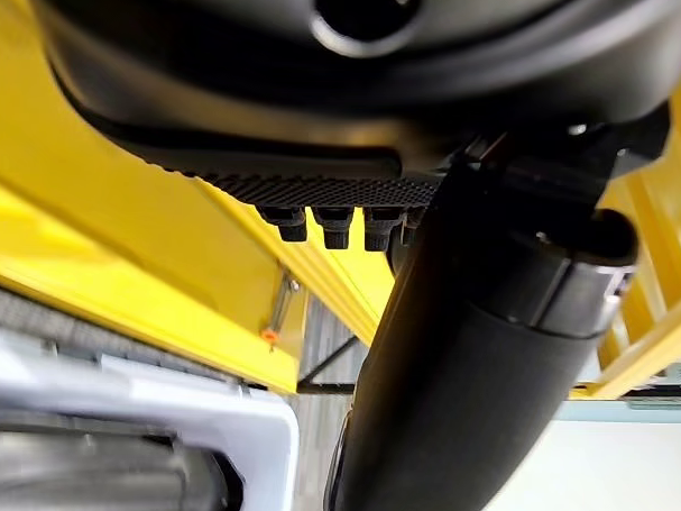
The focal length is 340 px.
point x=390, y=302 distance from viewpoint: 6.5cm
point x=390, y=302 → point x=678, y=75 length: 5.4cm
3D distance between point x=422, y=169 and point x=410, y=230: 9.0cm
distance from point x=98, y=46 to point x=402, y=131: 4.5cm
point x=98, y=46 distance from viewpoint: 5.0cm
range to point x=402, y=131: 5.5cm
depth to point x=422, y=169: 6.3cm
closer one (point x=410, y=230, point x=678, y=75): Point x=678, y=75
